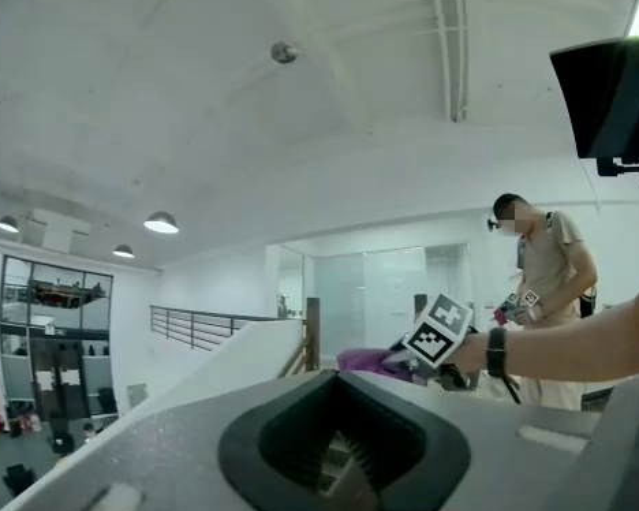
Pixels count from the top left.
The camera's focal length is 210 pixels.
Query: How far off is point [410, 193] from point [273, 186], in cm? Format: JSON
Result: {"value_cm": 209}
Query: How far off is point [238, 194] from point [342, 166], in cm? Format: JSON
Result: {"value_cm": 205}
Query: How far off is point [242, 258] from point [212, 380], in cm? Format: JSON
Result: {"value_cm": 262}
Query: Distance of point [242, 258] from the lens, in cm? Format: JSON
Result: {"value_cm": 375}
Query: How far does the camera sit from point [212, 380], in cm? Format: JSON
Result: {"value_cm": 137}
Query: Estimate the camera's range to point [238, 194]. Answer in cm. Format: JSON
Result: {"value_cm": 366}
